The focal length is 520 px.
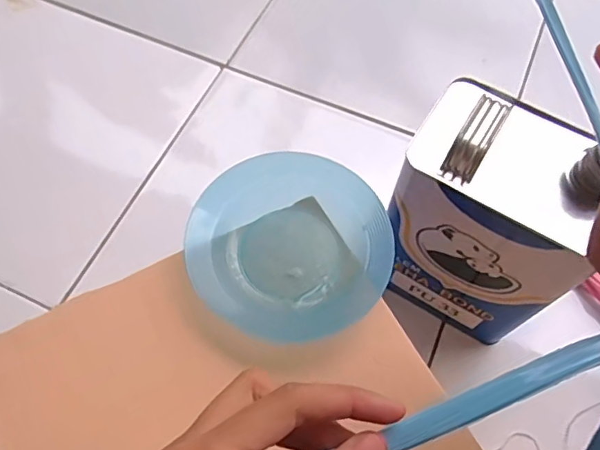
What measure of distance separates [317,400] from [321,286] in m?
0.154

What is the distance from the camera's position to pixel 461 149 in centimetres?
39.4

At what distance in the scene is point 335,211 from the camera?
0.359 metres

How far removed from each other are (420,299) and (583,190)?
0.219 metres

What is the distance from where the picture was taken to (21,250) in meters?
0.628

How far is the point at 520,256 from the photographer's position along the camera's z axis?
0.408 m

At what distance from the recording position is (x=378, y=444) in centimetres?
19.5

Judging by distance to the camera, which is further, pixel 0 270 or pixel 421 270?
pixel 0 270

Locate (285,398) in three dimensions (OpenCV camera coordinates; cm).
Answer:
(-0.5, 6.2, 18.7)

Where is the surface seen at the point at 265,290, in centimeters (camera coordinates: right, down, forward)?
(-2.2, 4.3, 33.9)

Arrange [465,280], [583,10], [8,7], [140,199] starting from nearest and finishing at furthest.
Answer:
[465,280] < [140,199] < [8,7] < [583,10]

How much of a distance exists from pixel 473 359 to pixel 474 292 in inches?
5.64

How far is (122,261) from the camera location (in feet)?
2.050

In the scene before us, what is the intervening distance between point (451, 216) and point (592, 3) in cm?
63.9

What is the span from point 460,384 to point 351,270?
13.28 inches

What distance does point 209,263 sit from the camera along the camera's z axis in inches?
13.16

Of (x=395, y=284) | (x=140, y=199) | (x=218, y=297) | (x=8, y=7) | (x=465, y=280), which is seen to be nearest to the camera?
(x=218, y=297)

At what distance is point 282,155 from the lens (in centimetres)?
35.7

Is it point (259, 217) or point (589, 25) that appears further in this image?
point (589, 25)

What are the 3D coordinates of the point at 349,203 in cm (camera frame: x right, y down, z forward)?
(3.3, -1.5, 35.6)

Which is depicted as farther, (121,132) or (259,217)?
(121,132)

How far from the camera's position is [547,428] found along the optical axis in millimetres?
526

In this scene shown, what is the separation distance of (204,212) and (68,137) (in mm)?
433
